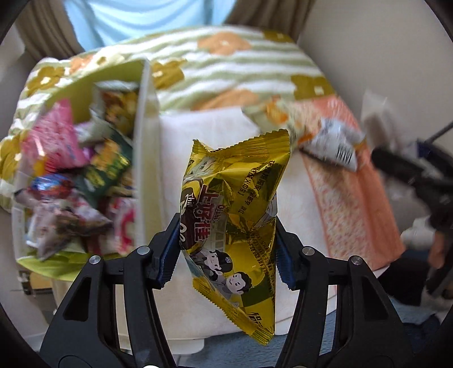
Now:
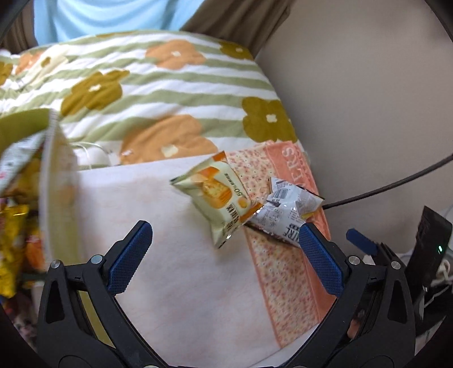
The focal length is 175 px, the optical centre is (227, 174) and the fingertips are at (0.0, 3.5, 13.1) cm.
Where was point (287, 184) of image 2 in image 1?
[333, 119]
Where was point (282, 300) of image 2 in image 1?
[339, 232]
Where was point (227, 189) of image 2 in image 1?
[285, 113]
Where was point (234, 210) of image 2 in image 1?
[292, 128]
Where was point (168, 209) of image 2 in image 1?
[239, 135]
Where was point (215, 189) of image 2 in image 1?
[276, 111]
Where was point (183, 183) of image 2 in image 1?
[251, 111]
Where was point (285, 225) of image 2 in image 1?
[335, 147]
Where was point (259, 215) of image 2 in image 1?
[313, 142]
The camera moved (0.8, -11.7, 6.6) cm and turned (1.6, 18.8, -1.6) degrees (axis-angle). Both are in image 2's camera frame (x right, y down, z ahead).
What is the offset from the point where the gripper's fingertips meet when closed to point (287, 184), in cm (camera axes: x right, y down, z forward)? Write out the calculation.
Same point in image 1: (333, 119)
Lens distortion: too large to triangulate
Depth ~ 29.8 cm
Right of the camera ~ 10.7 cm
Down from the camera ~ 1.8 cm
From the fingertips = (right, down, depth) - fingertips = (10.7, 1.8, 29.8) - (0.0, 3.5, 13.1) = (10.7, -1.7, 16.7) cm
Between the fingers? no
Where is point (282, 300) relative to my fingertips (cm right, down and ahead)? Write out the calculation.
Same point in image 1: (339, 232)
Lens distortion: too large to triangulate
Depth ~ 25.6 cm
Right of the camera ~ 10.5 cm
Down from the camera ~ 23.9 cm
From the fingertips = (right, down, depth) - fingertips = (10.5, 23.9, 25.6) - (0.0, 3.5, 13.1) = (10.5, 20.4, 12.5) cm
Between the fingers? no
